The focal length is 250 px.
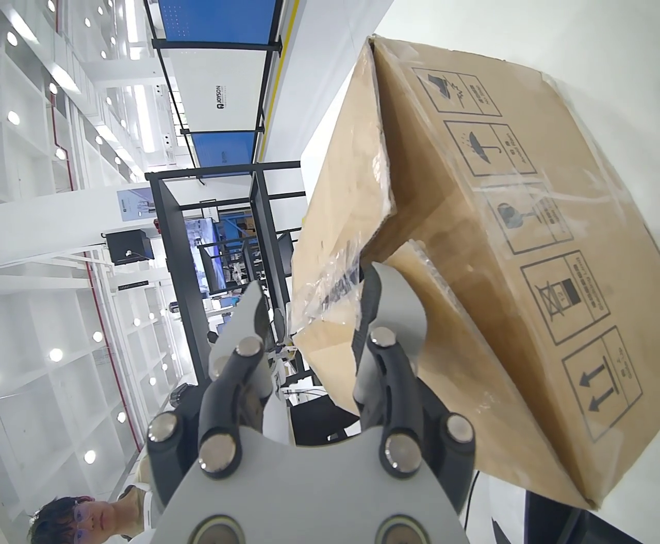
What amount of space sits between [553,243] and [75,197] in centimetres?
406.5

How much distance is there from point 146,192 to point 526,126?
3780 millimetres

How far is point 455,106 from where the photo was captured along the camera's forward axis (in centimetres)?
11.3

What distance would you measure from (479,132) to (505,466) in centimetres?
14.8

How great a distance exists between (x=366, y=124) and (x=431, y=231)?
64mm

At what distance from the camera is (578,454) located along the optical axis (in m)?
0.075

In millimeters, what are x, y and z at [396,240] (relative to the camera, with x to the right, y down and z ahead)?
(39, -17, 136)

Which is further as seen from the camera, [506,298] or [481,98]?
[481,98]

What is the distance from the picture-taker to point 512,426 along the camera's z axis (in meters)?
0.088

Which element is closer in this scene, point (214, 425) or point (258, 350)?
point (214, 425)

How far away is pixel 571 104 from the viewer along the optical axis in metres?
0.162

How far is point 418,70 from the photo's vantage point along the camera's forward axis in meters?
0.115

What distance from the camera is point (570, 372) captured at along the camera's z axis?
0.082 meters

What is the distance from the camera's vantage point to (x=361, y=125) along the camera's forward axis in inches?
5.06

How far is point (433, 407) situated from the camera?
0.071m

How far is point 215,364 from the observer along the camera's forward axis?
0.262 feet

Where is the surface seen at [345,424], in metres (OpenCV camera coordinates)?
(0.070, 0.554, 0.891)

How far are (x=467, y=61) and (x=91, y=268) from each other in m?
5.461

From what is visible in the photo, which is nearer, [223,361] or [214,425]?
[214,425]

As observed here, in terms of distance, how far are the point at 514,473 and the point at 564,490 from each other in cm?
2.0

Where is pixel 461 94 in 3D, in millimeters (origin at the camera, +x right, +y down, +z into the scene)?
(69, -90, 118)

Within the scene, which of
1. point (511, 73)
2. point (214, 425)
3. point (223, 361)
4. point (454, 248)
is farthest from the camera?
point (511, 73)

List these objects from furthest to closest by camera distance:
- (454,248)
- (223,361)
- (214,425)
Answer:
(454,248)
(223,361)
(214,425)
